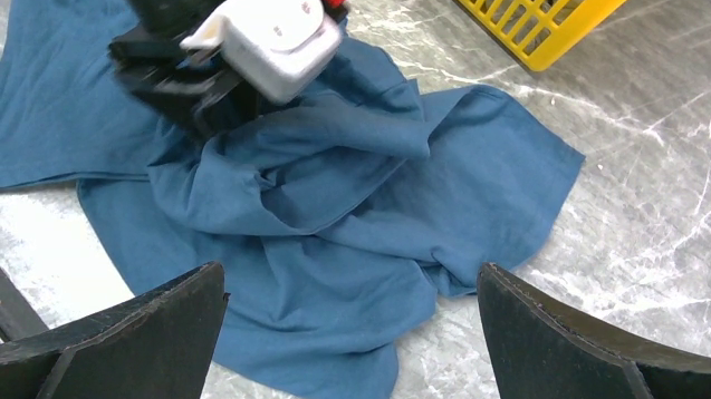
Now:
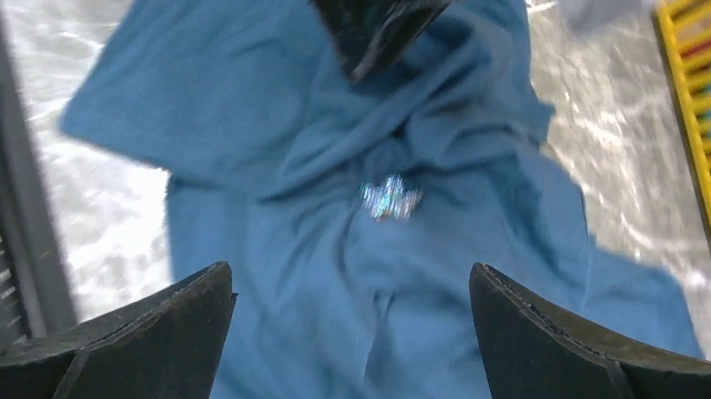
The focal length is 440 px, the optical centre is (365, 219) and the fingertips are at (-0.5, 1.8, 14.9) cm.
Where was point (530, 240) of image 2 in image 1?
[366, 100]
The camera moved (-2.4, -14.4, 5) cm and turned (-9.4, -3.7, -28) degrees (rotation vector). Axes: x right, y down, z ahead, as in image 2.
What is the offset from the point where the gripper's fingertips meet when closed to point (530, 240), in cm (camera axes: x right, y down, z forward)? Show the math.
In image 1: (366, 100)
Lens distortion: small
Without the rotation = (366, 100) rotated by (9.4, 3.7, 28) degrees = (472, 43)
Parallax in y = 43 - 240 = -197 px
Pixels from centre = 43 - 219 = -176 px
Depth = (focal length * move down - pixels from centre * move ahead) / parallax = (440 * (-14.4) - (-176) * 5) / (-197) = (-6336 - (-880)) / (-197) = -5456 / (-197) = 27.7 cm
Right of the camera = (x - centre x) * depth / focal length = (530 - 365) * 27.7 / 440 = 10.4 cm
Down from the camera = (y - centre y) * depth / focal length = (240 - 219) * 27.7 / 440 = 1.3 cm
Offset = (right, down, depth) - fingertips = (10.4, 1.3, 27.7) - (-0.5, 1.8, 14.9) = (10.9, -0.5, 12.8) cm
Between the fingers? no
